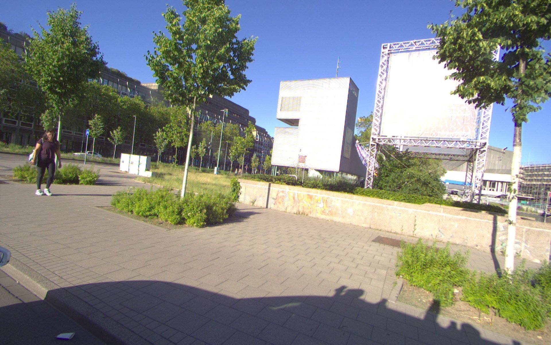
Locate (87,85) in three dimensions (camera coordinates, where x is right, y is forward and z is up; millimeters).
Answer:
(-7470, 11179, 3583)

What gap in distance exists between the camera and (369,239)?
7200mm

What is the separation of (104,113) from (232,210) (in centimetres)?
6440

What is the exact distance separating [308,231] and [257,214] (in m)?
2.13

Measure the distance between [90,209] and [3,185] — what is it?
14.5 feet

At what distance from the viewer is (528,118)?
161 inches

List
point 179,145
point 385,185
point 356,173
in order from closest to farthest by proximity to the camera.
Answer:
point 385,185
point 179,145
point 356,173

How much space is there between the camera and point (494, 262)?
6251mm

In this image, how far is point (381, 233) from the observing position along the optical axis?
26.9ft

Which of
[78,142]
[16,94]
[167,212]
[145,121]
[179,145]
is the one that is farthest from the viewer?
[145,121]

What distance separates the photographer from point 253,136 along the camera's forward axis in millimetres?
41020

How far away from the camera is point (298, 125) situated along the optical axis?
41.1m

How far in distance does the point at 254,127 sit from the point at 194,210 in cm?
3502

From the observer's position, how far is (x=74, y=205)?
6.98m

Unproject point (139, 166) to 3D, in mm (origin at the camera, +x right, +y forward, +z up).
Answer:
(-10382, 21424, 1036)

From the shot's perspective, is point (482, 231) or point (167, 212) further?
point (482, 231)

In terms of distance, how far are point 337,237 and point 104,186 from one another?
365 inches

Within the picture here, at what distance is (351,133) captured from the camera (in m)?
36.3

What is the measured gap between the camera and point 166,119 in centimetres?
7714

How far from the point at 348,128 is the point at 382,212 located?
27.7 meters

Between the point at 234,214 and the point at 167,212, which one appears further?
the point at 234,214

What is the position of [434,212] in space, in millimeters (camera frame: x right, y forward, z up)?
(4481, 8030, -887)

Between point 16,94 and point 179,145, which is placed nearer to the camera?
point 179,145
